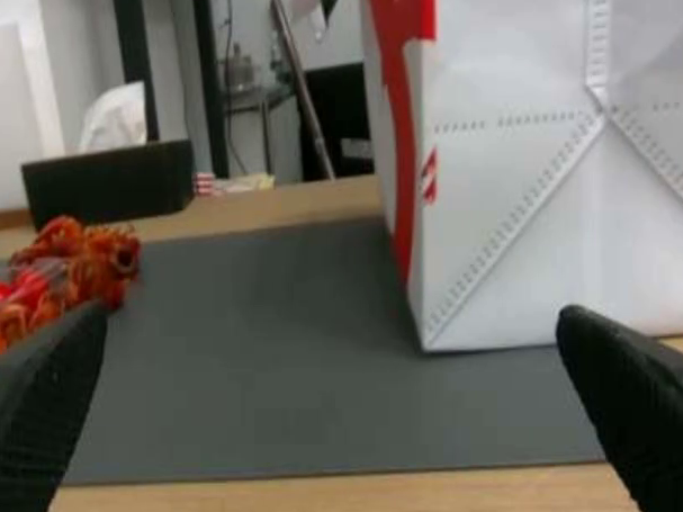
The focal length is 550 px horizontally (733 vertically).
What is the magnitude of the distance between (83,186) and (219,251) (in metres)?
0.318

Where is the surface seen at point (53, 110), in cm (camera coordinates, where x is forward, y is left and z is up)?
(84.7, 46.5, 17.7)

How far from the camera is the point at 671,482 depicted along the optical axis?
92 millimetres

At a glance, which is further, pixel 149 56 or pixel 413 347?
pixel 149 56

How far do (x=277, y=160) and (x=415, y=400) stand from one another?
6.564ft

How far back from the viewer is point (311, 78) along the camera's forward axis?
294.1 centimetres

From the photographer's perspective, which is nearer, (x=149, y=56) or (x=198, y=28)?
(x=149, y=56)

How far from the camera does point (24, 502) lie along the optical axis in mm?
79

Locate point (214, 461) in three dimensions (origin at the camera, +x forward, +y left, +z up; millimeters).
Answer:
(254, 61, -74)

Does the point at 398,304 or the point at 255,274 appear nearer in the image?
the point at 398,304

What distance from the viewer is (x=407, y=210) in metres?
0.341

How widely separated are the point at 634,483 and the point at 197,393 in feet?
0.826

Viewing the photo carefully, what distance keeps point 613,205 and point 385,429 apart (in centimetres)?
15.6

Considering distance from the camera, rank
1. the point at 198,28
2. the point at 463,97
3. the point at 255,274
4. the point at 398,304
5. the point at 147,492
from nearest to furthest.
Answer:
the point at 147,492
the point at 463,97
the point at 398,304
the point at 255,274
the point at 198,28

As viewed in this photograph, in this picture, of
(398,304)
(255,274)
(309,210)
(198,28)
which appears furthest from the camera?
(198,28)

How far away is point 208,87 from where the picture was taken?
1479 mm

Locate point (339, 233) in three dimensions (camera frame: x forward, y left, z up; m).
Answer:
(0.581, 0.004, 0.017)

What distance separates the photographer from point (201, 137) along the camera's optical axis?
1.476m

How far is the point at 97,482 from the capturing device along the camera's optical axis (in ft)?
0.808

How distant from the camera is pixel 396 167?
0.362m

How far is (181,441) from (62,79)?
2.513 ft

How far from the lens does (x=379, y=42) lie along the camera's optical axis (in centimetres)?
36.5

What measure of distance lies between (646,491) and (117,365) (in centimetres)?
33.0
